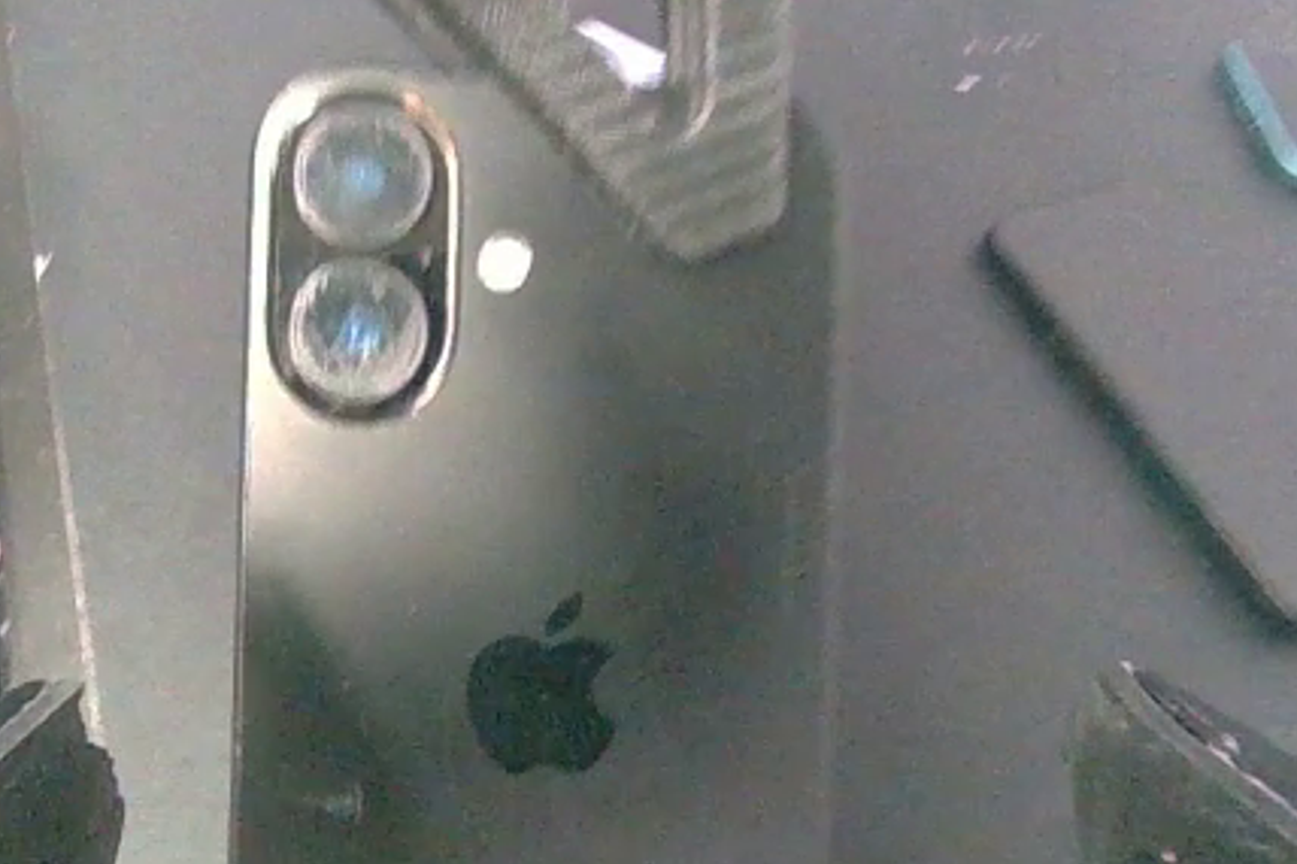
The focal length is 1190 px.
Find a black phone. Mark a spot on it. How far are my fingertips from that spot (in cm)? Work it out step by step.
Where the fingertips would meet: at (591, 741), depth ≈ 9.6 cm
Black phone: at (531, 720), depth ≈ 13.7 cm
Forward = object depth − fingertip depth = 13.7 − 9.6 = 4.1 cm
Right of the fingertips ≈ -0.6 cm
Down from the fingertips ≈ 1.2 cm
Total distance = √(forward² + right² + down²) = √(4.1² + (-0.6)² + 1.2²) = 4.3 cm
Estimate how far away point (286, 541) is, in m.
0.135
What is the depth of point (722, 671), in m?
0.139
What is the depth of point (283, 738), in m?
0.135
